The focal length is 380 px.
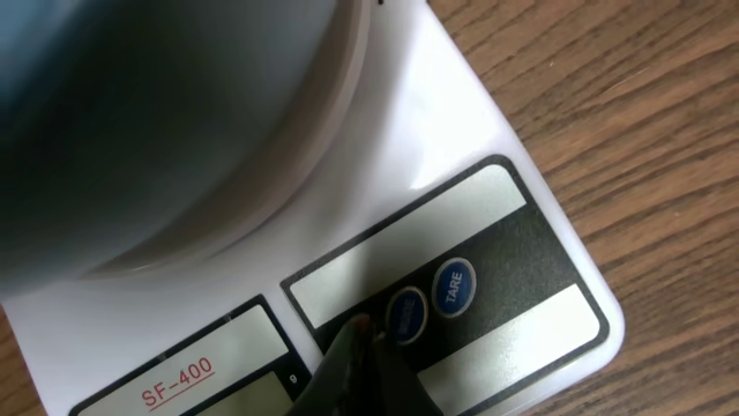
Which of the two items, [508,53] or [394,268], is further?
[508,53]

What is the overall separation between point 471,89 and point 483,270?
4.7 centimetres

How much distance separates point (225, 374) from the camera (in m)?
0.101

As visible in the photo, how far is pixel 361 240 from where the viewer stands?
9.8 centimetres

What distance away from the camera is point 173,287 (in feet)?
0.335

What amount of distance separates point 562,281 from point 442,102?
2.17 inches

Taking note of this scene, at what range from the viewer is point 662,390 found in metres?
0.105

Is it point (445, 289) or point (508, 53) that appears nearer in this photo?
point (445, 289)

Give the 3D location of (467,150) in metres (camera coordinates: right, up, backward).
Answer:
(0.025, 0.015, -0.096)

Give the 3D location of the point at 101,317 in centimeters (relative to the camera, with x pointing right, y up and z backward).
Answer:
(-7.6, -3.0, -10.4)

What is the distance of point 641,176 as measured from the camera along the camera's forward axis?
11.0cm

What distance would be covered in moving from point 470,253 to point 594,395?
0.193 feet

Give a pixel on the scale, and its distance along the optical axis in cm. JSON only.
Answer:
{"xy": [449, 116], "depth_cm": 9.7}

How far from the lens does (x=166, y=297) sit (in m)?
0.102

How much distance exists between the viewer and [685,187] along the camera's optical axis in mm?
109

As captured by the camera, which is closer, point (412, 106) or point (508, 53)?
point (412, 106)

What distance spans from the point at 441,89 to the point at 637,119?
6.4 cm

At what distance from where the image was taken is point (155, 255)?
10.6 cm
